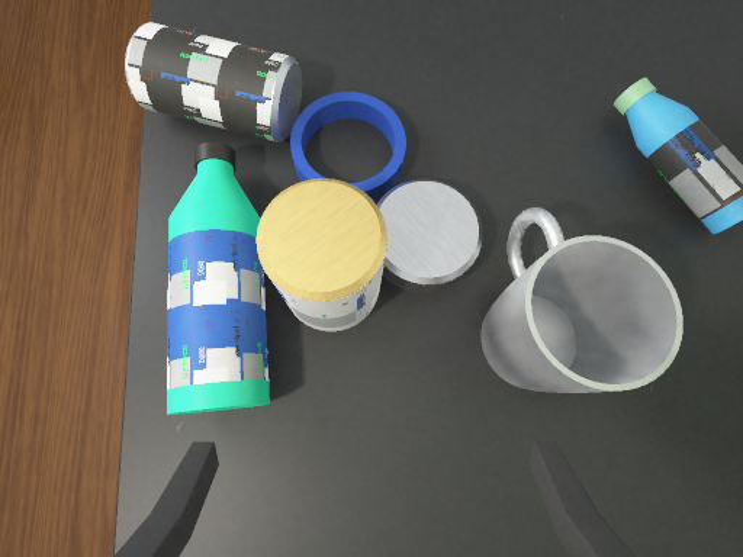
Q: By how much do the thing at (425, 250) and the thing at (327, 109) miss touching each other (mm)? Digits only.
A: 10
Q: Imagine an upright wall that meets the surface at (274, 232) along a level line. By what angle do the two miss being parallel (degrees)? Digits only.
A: 90
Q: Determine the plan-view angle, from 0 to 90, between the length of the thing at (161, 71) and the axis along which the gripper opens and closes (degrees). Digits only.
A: 15
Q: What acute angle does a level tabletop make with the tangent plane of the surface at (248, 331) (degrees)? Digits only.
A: 53
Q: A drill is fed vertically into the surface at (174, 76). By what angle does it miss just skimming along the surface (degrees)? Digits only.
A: 52
